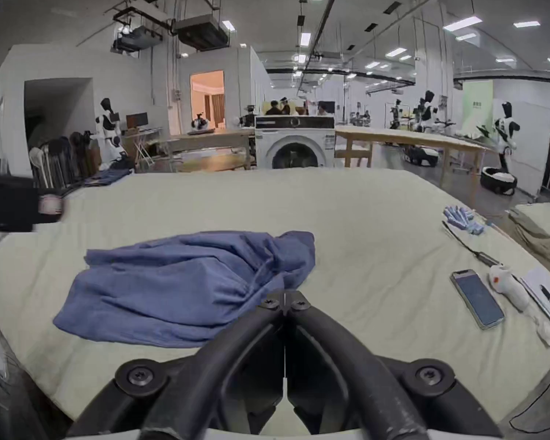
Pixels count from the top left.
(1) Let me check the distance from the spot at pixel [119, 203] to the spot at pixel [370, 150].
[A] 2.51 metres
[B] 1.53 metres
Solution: A
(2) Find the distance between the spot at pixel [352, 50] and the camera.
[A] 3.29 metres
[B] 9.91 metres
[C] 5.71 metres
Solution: C
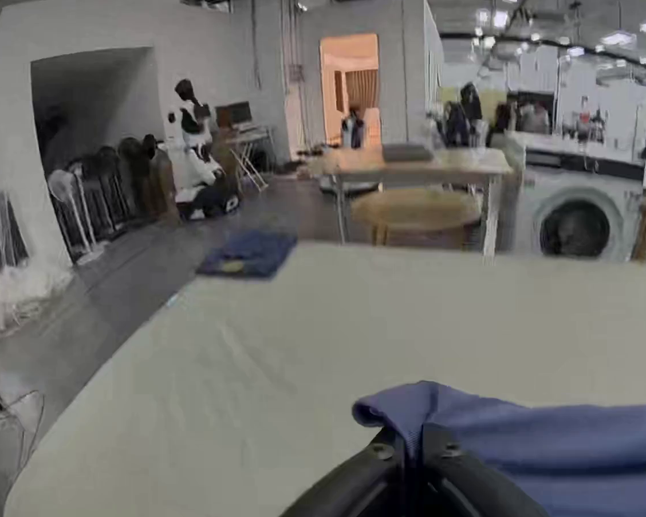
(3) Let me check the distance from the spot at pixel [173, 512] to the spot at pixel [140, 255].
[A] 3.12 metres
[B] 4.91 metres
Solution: A
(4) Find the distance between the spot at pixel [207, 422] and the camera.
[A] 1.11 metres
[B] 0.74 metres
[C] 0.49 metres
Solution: C
